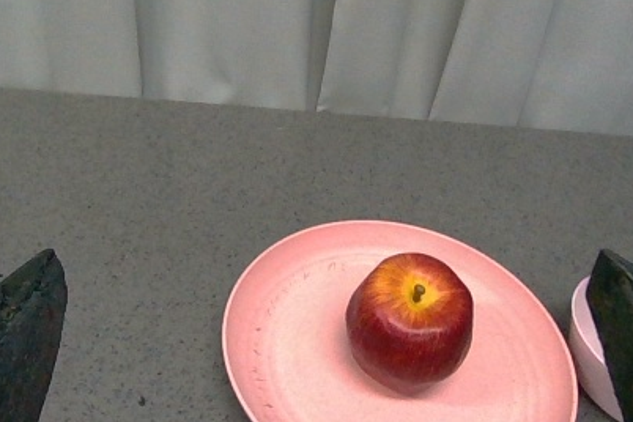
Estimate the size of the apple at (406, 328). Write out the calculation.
Actual size ≈ 8.1 cm
Edge pixels: (364, 370), (458, 277)
Size in the image = √((458 - 364)² + (370 - 277)²) = 132 px
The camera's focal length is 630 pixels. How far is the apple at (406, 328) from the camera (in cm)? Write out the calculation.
Depth = focal length · actual size / size in the image = 630 · 8.1 / 132 = 38.7 cm
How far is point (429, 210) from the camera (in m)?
0.58
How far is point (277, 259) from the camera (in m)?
0.47
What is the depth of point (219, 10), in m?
0.66
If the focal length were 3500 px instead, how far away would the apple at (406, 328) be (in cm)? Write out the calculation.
Depth = focal length · actual size / size in the image = 3500 · 8.1 / 132 = 214.8 cm
